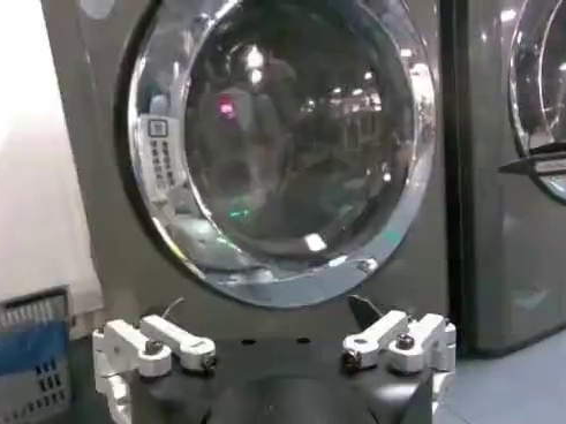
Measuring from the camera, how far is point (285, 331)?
0.668 meters

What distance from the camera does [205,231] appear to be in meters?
0.565

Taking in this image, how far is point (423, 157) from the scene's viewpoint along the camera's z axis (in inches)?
28.48

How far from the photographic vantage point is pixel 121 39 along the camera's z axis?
0.494m

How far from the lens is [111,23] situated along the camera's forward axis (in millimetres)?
482

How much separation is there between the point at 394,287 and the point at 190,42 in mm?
608

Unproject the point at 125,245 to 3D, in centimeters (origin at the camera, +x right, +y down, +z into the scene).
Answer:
(-23.2, 5.0, 54.1)

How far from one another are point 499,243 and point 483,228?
0.199 ft

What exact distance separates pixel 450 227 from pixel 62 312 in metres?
1.063

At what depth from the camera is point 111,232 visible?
0.533 m

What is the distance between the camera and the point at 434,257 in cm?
85.7

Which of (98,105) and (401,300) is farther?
(401,300)

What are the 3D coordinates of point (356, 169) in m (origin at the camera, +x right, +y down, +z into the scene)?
(0.138, -0.080, 0.735)

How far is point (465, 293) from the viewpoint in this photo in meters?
0.935

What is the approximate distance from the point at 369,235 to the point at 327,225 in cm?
7.8

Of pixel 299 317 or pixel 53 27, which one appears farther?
pixel 299 317

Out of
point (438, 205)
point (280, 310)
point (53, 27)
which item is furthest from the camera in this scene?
point (438, 205)

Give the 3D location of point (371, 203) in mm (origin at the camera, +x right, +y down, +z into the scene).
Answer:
(166, -16, 734)

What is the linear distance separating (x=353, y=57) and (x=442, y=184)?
349mm

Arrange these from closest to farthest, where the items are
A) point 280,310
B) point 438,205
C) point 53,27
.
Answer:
point 53,27
point 280,310
point 438,205

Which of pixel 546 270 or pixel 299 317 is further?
pixel 546 270

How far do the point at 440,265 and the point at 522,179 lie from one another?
0.902 feet

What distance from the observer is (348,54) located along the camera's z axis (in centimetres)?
68.8
